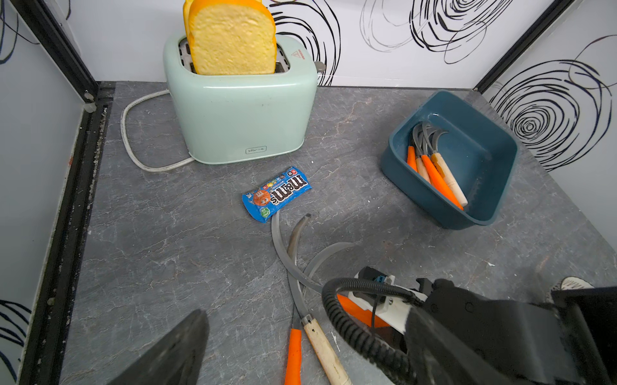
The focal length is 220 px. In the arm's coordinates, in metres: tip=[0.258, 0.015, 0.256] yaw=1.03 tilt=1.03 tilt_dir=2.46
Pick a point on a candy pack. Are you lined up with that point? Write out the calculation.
Candy pack: at (264, 201)
Where the gripper would land if lowered vertically: (269, 327)
Error right in the image ≈ -0.023 m
Error up in the image ≈ 0.181 m
Image right, in the arm's axes = (cos(yaw), sin(yaw)) = (cos(1.03), sin(1.03)) = (0.515, 0.857)
Image up, in the arm's axes = (-sin(yaw), cos(yaw)) = (-0.857, 0.515)
Move = error right × image right + error up × image up = -0.023 × (0.515, 0.857) + 0.181 × (-0.857, 0.515) = (-0.167, 0.074) m
Target = tip + move = (0.258, 0.015) + (-0.167, 0.074) = (0.091, 0.089) m
Length of the move = √((-0.167)² + 0.074²) = 0.183 m
Lined up (within 0.02 m)? 0.183 ≥ 0.02, so no
